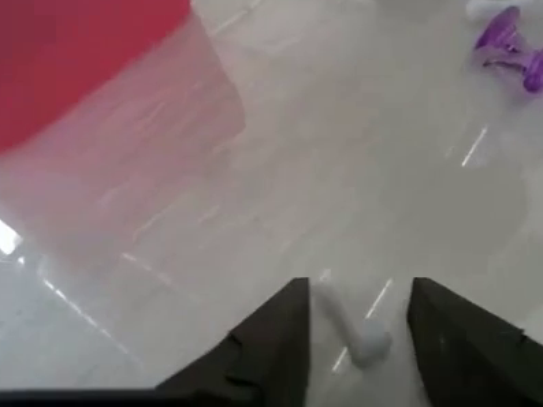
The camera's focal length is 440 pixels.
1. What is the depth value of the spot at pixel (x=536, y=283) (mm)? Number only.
98
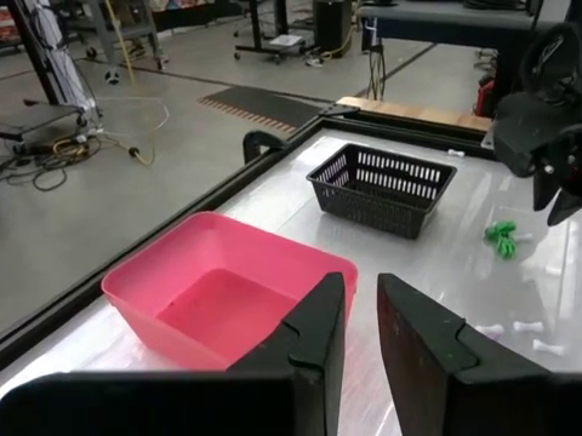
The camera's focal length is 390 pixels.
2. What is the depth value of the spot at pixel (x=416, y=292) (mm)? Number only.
89
